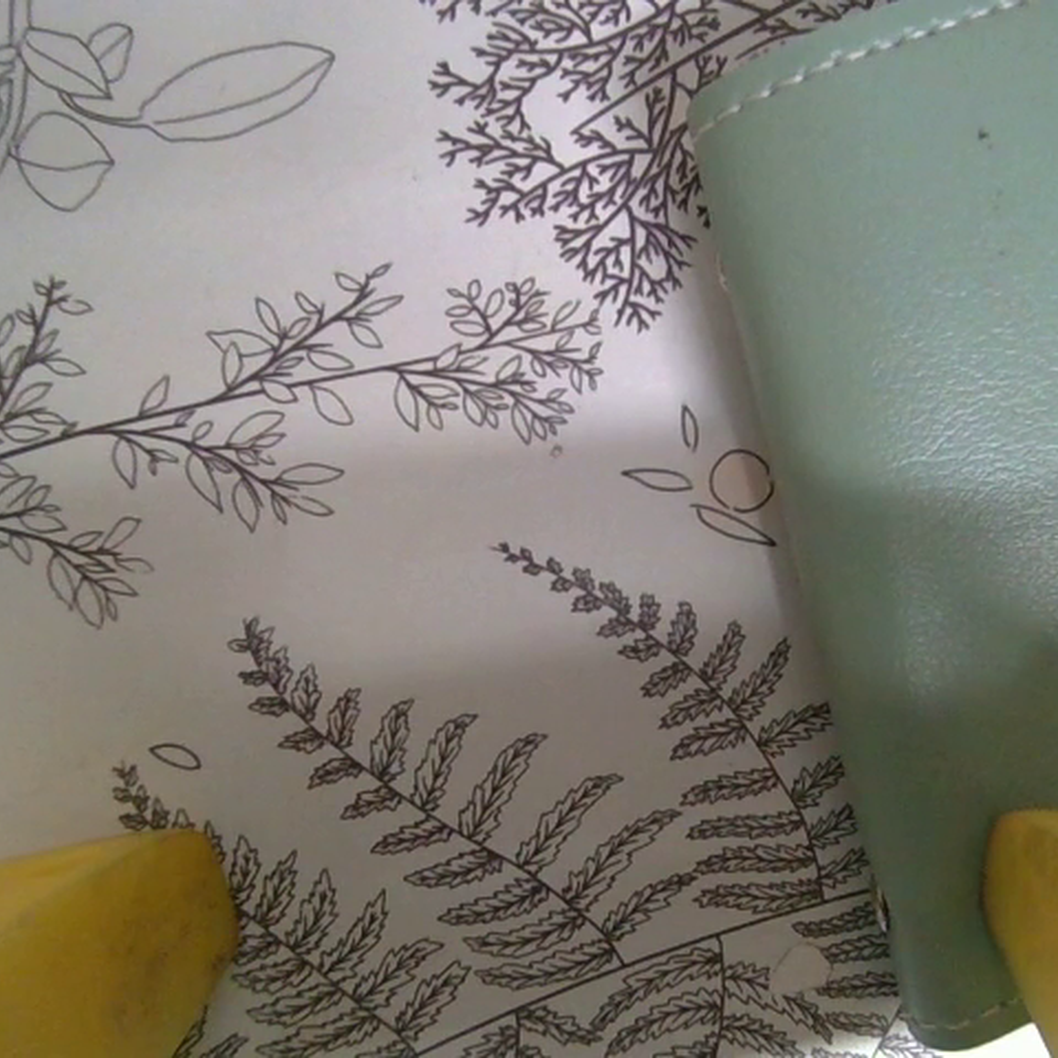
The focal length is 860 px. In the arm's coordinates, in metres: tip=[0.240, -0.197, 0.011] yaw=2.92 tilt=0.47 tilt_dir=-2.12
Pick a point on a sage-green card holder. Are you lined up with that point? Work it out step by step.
Sage-green card holder: pixel (1008, 221)
Spot straight below the gripper: (618, 832)
Error right in the image: about 0.035 m
Error up in the image: about 0.063 m
Image right, in the arm's axes = (cos(yaw), sin(yaw)) = (cos(2.92), sin(2.92)) = (-0.976, 0.220)
Image up, in the arm's axes = (-sin(yaw), cos(yaw)) = (-0.220, -0.976)
Move = error right * image right + error up * image up = 0.035 * (-0.976, 0.220) + 0.063 * (-0.220, -0.976) = (-0.048, -0.054) m
Goal = tip + move = (0.240, -0.197) + (-0.048, -0.054) = (0.192, -0.251) m
Distance to move = sqrt((-0.048)^2 + (-0.054)^2) = 0.072 m
Lined up (within 0.02 m)? 0.072 >= 0.02, so no
